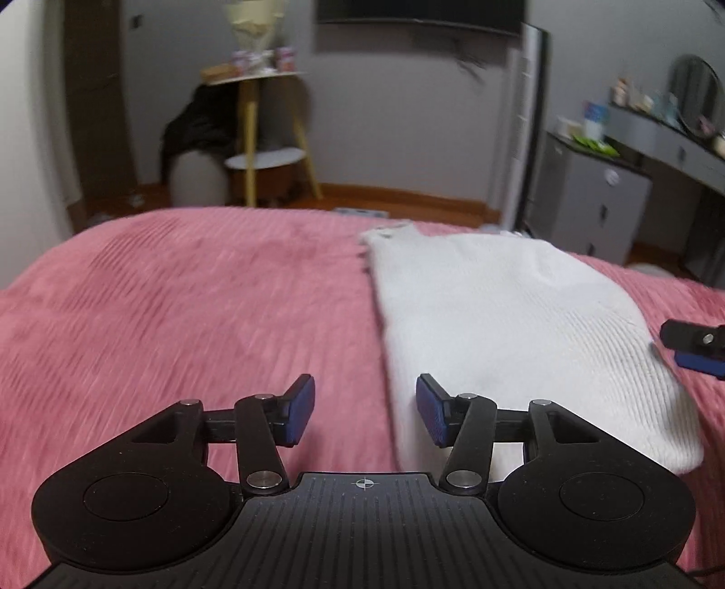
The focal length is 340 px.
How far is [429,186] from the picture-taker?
66.47 inches

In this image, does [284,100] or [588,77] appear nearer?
[588,77]

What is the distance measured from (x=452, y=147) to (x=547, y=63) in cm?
67.7

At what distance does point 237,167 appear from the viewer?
4.533 feet

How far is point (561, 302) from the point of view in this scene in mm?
221

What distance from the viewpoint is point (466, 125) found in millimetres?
1448

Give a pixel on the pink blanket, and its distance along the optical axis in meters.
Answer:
(181, 316), 0.280 meters

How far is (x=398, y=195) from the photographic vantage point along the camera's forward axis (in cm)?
173.4

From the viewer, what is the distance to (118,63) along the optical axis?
4.647 feet

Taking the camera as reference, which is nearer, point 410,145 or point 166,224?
point 166,224

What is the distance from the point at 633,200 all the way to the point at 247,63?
1677mm

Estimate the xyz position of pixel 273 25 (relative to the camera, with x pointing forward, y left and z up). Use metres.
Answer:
(1.082, 0.389, 1.202)

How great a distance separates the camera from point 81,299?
0.292m

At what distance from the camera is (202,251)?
36.1cm

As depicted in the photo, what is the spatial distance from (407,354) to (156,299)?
0.834ft

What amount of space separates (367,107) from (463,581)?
1766mm

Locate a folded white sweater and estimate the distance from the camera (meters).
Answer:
(507, 326), 0.212 meters

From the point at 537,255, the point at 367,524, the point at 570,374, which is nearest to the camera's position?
the point at 367,524

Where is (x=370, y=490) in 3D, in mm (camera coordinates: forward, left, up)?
(59, -2, -37)
